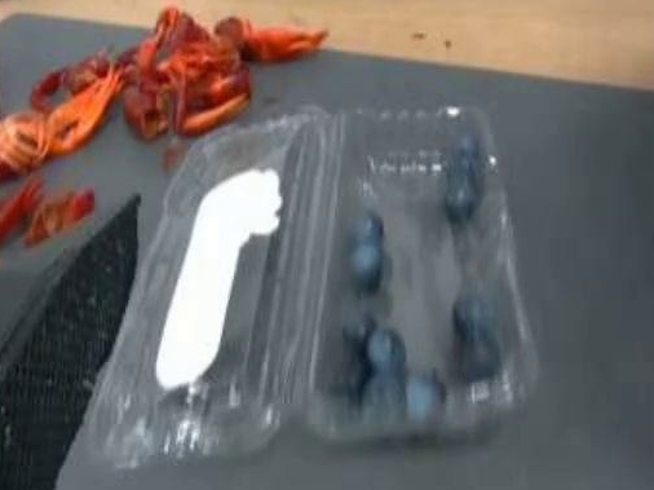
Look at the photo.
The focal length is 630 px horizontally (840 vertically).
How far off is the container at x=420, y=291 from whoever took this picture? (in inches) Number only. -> 13.8
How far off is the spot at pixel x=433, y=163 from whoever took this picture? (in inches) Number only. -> 16.8
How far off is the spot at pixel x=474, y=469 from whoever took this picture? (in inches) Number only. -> 11.0
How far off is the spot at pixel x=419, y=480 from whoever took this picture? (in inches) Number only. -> 10.9
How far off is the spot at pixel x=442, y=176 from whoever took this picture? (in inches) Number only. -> 16.5
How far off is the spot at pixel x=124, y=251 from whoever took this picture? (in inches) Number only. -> 4.4
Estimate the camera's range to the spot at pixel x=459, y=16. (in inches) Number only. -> 23.3
